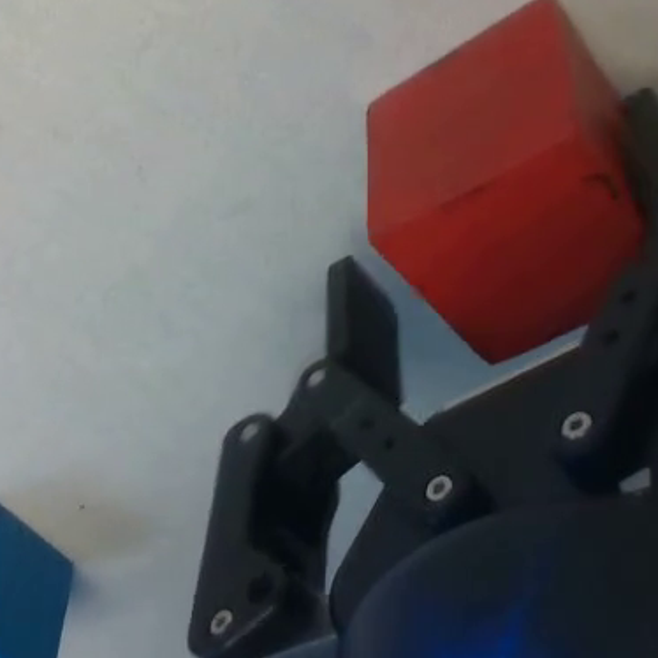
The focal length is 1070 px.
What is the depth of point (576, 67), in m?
0.214
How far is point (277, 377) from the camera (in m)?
0.324
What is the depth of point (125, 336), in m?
0.311
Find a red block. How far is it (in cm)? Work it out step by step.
Pixel: (502, 203)
Opposite edges: (393, 265), (620, 123)
Span in pixels = √((620 − 393)² + (265 − 123)²) = 268 px
True span ≈ 5.5 cm
Distance = focal length × true span / span in pixels = 1070 × 5.5 / 268 = 22.0 cm
